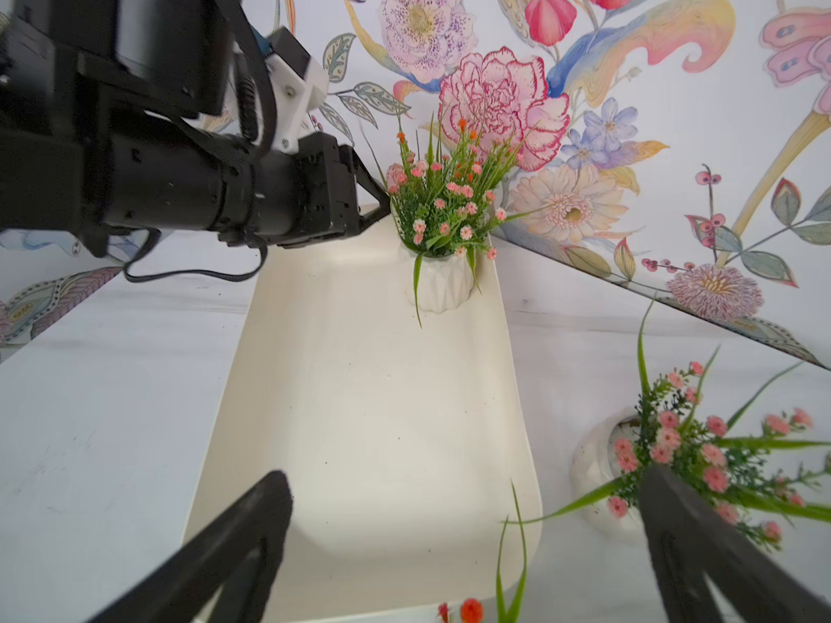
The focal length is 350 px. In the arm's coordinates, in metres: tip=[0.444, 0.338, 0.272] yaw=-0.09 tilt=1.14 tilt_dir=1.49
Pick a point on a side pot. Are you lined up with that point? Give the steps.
Side pot: at (599, 469)
Going straight down, the gripper lands at: (467, 565)
Gap right in the image: about 0.104 m
Gap up in the image: about 0.055 m
Image right, in the arm's axes = (cos(yaw), sin(yaw)) = (cos(-0.09), sin(-0.09)) = (0.996, -0.090)
Image up, in the arm's axes = (-sin(yaw), cos(yaw)) = (0.090, 0.996)
Move = gap right * image right + gap up * image up = 0.104 * (0.996, -0.090) + 0.055 * (0.090, 0.996) = (0.109, 0.045) m
New position = tip + move = (0.444, 0.338) + (0.109, 0.045) = (0.553, 0.383) m
Distance to move = sqrt(0.109^2 + 0.045^2) = 0.118 m
Lined up (within 0.02 m)? 0.118 >= 0.02, so no
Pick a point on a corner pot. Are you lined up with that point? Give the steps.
Corner pot: at (439, 281)
Going straight down, the gripper lands at: (467, 565)
Gap right in the image: about -0.029 m
Gap up in the image: about 0.229 m
Image right, in the arm's axes = (cos(yaw), sin(yaw)) = (cos(-0.09), sin(-0.09)) = (0.996, -0.090)
Image up, in the arm's axes = (-sin(yaw), cos(yaw)) = (0.090, 0.996)
Move = gap right * image right + gap up * image up = -0.029 * (0.996, -0.090) + 0.229 * (0.090, 0.996) = (-0.008, 0.231) m
New position = tip + move = (0.444, 0.338) + (-0.008, 0.231) = (0.436, 0.569) m
Distance to move = sqrt((-0.008)^2 + 0.231^2) = 0.231 m
Lined up (within 0.02 m)? 0.231 >= 0.02, so no
